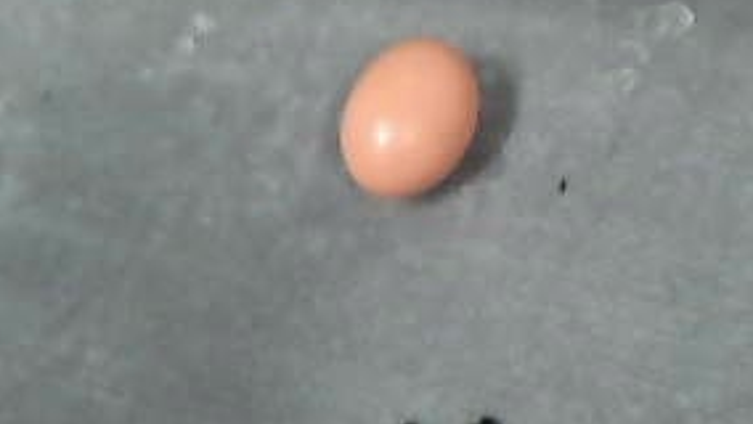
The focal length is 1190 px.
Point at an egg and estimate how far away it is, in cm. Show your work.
Location: (412, 107)
Endpoints: (409, 41), (409, 194)
Span in the image = 194 - 41 = 153 px
True span ≈ 5.3 cm
Depth = focal length × true span / span in the image = 1190 × 5.3 / 153 = 41.2 cm
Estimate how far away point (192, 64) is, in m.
0.468
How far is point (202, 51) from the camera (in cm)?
47.0
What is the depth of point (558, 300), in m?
0.376
